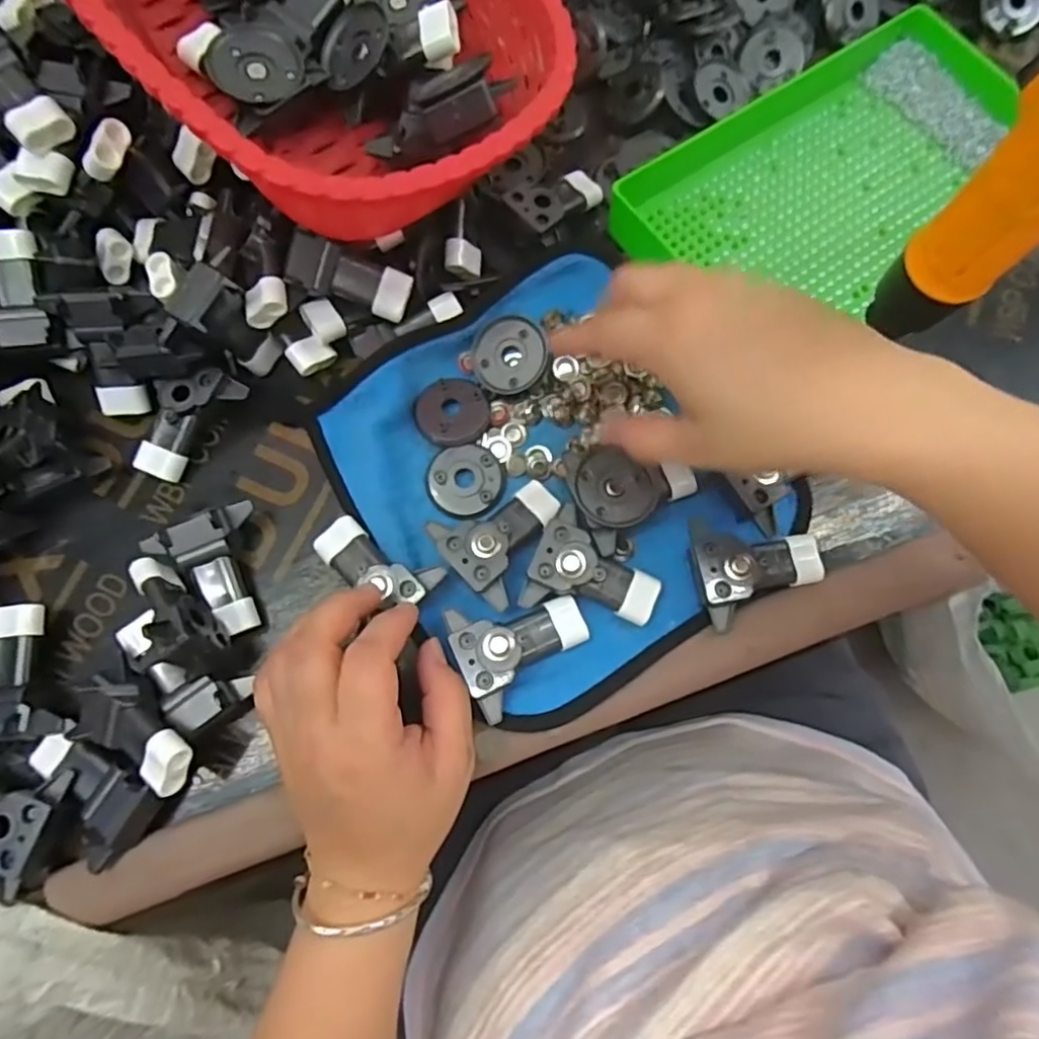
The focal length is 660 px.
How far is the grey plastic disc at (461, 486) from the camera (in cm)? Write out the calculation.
Endpoints: (426, 481), (504, 481)
Real span ~ 4.2 cm
Span in pixels = 504 - 426 = 78 px
Distance from the camera = focal length * real span / span in pixels = 660 * 4.2 / 78 = 35.5 cm
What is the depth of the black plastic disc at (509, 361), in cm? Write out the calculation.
Endpoints: (469, 356), (550, 356)
Real span ~ 4.5 cm
Span in pixels = 550 - 469 = 81 px
Distance from the camera = focal length * real span / span in pixels = 660 * 4.5 / 81 = 36.7 cm
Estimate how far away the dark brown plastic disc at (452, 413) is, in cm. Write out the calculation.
Endpoints: (413, 413), (491, 413)
Real span ~ 4.3 cm
Span in pixels = 491 - 413 = 78 px
Distance from the camera = focal length * real span / span in pixels = 660 * 4.3 / 78 = 36.4 cm
